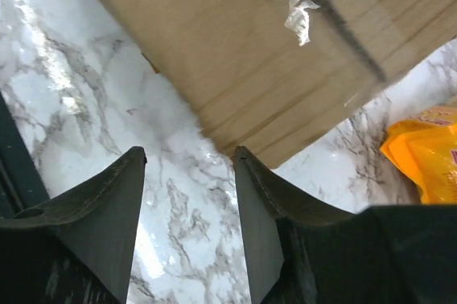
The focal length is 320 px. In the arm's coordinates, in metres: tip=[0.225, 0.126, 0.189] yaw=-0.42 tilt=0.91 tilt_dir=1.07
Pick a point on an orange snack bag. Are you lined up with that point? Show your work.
Orange snack bag: pixel (420, 145)
Where the gripper would land, going straight down: (177, 137)
Gap right in the picture ~ 0.230 m
Gap up in the picture ~ -0.008 m
Picture right, in the arm's axes = (cos(yaw), sin(yaw)) = (cos(-0.42), sin(-0.42)) = (0.913, -0.408)
Picture up, in the arm's axes = (-sin(yaw), cos(yaw)) = (0.408, 0.913)
Move = gap right * picture right + gap up * picture up = 0.230 * (0.913, -0.408) + (-0.008) * (0.408, 0.913) = (0.207, -0.101) m
Target = tip + move = (0.225, 0.126) + (0.207, -0.101) = (0.432, 0.025) m
Distance to move = sqrt(0.207**2 + (-0.101)**2) = 0.230 m
Lined up (within 0.02 m)? 0.230 >= 0.02, so no
